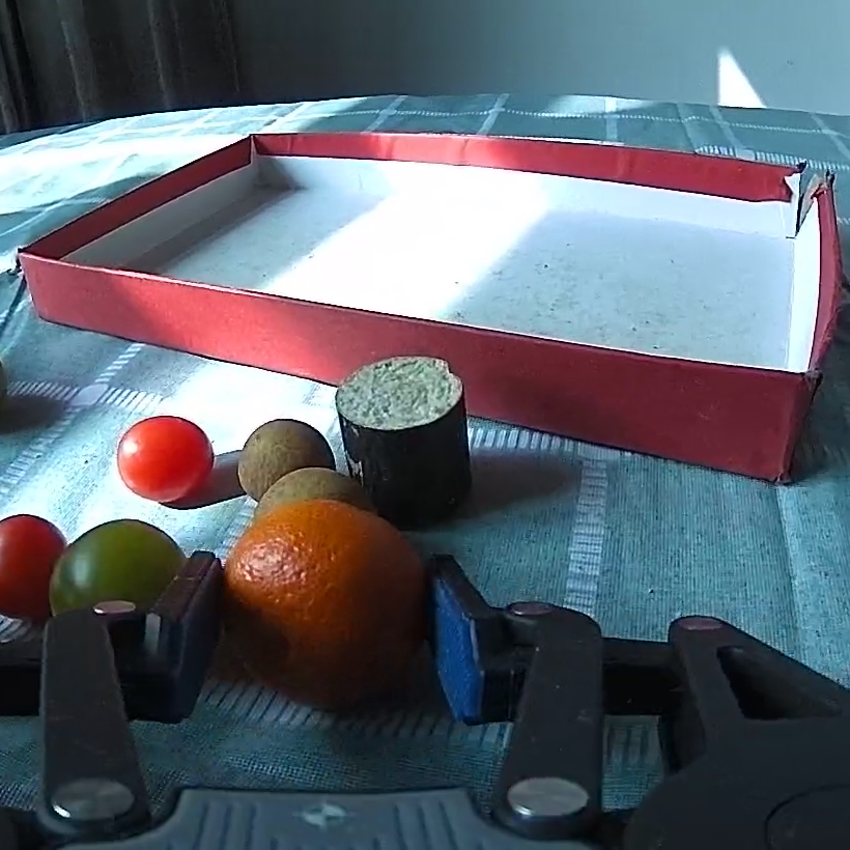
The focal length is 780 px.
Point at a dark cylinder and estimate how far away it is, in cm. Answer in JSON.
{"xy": [405, 437], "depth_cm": 18.8}
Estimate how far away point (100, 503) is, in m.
0.229
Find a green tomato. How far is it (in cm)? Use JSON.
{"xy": [113, 567], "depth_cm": 13.7}
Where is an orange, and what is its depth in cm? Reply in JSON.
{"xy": [326, 598], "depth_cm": 12.2}
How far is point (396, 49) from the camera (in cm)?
118.8
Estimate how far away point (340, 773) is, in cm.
13.7
